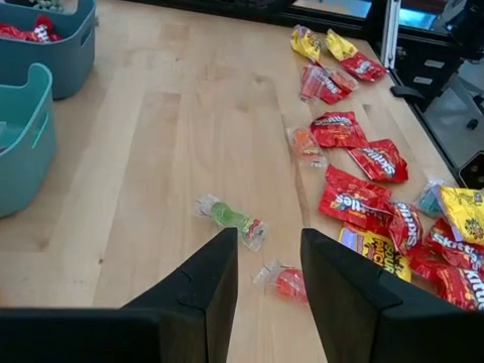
**Question:** Would moving the gripper left take it away from the yellow candy packet at [468, 207]? Answer yes or no.
**Answer:** Yes.

**Question:** Toward the yellow candy packet at [468, 207], does the red candy packet at [336, 129] need to move up or down in the image?
**Answer:** down

**Question:** As pictured, is the red candy packet at [336, 129] to the left or the right of the gripper fingers?
**Answer:** right

